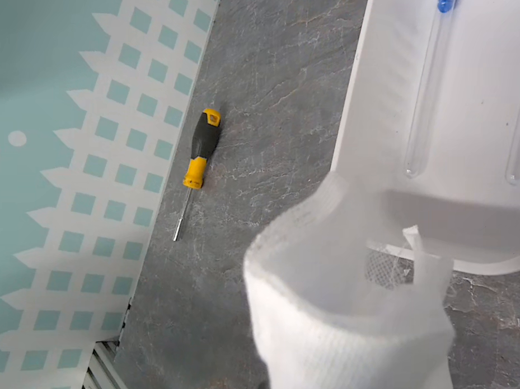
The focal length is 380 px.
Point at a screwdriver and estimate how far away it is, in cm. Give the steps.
Position in the image: (207, 128)
Opposite edges: (173, 240), (214, 109)
Size in the image = √((214 − 173)² + (240 − 109)²) = 137 px
True size ≈ 19.0 cm
Depth = focal length × true size ÷ size in the image = 380 × 19.0 ÷ 137 = 52.7 cm
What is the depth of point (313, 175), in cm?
40.0
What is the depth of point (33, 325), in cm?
58.4
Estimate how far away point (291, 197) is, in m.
0.415
